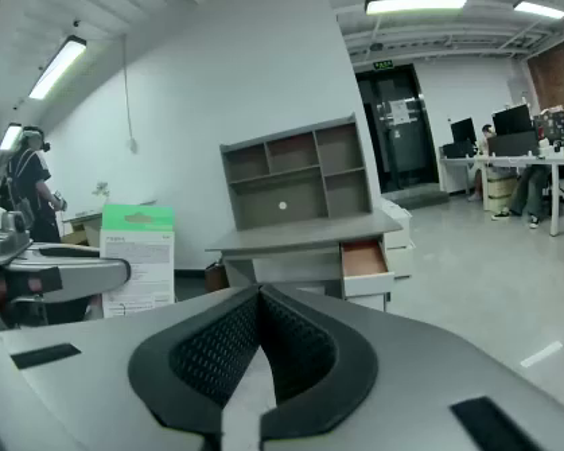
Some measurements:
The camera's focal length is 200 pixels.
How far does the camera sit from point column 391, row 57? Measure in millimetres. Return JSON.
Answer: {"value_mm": 2493}
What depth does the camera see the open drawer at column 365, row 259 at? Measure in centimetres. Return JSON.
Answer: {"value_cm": 96.1}
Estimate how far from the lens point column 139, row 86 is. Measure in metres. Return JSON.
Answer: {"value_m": 1.296}
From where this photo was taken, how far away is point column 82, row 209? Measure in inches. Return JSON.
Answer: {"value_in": 72.1}
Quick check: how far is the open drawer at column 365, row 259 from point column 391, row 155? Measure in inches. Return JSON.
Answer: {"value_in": 129.5}
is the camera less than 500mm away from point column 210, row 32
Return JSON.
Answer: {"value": false}
